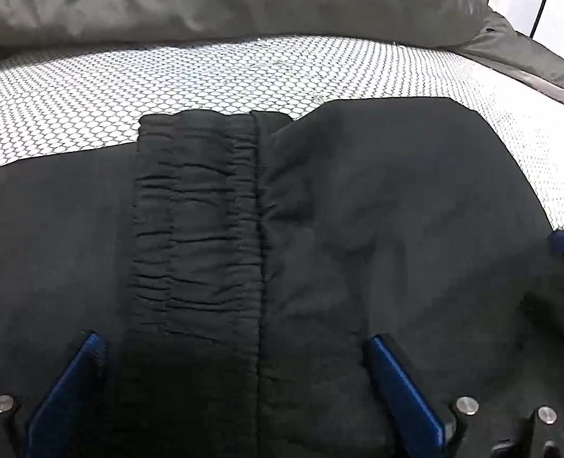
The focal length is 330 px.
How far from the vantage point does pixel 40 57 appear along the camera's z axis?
307 mm

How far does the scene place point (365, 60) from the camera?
14.62 inches

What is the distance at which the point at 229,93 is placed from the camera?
0.28 metres

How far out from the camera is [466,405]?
7.0 centimetres

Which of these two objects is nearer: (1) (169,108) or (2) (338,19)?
(1) (169,108)

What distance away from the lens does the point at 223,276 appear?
121 mm

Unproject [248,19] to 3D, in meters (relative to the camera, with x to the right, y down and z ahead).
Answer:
(-0.032, -0.258, 0.346)

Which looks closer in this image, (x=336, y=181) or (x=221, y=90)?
(x=336, y=181)

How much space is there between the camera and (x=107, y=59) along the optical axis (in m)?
0.31

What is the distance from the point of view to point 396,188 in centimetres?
15.7

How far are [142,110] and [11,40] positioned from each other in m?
0.28

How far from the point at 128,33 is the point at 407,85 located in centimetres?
34.1

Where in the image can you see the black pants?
(376,227)

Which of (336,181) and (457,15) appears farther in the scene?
(457,15)

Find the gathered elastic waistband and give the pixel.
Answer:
(197, 222)

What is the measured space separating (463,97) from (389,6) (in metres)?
0.15

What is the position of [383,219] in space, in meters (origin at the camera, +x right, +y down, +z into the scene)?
(0.048, -0.005, 0.149)

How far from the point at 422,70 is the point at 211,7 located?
29.0cm

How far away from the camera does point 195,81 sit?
0.29 m
